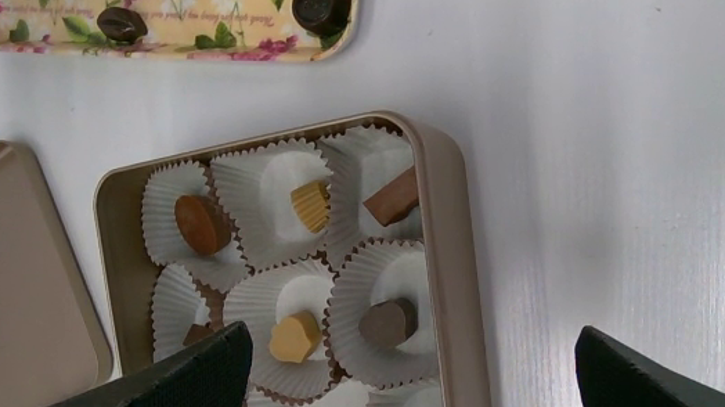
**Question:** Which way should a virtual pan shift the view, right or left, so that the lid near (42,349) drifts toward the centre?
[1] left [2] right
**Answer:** [1]

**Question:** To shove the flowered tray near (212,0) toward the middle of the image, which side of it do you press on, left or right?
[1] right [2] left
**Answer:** [2]

